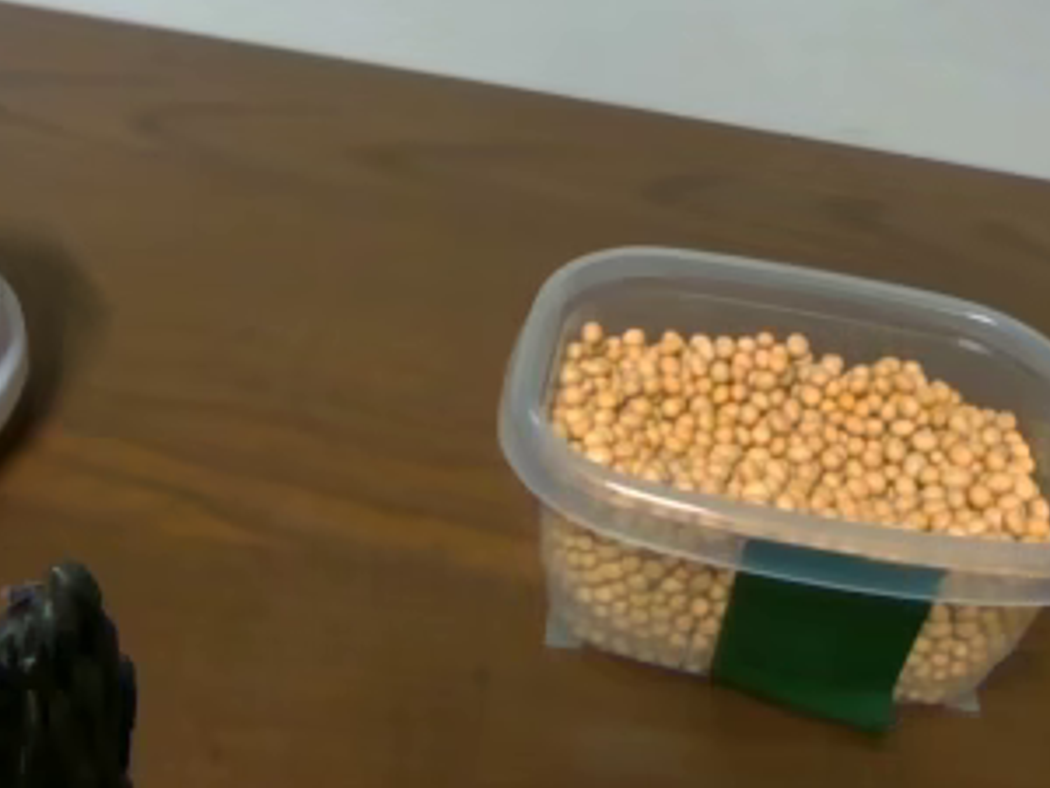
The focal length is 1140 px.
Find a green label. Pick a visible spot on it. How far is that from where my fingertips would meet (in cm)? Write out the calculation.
Where the fingertips would meet: at (665, 695), depth ~ 9.5 cm
Green label: at (813, 639), depth ~ 27.8 cm
Ahead = object depth - fingertip depth = 27.8 - 9.5 = 18.3 cm
Right of the fingertips ~ 3.6 cm
Down from the fingertips ~ 5.4 cm
Total distance = sqrt(ahead**2 + right**2 + down**2) = sqrt(18.3**2 + 3.6**2 + 5.4**2) = 19.4 cm
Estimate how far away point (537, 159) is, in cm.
54.5
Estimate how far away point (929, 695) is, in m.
0.300
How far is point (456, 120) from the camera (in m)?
0.571
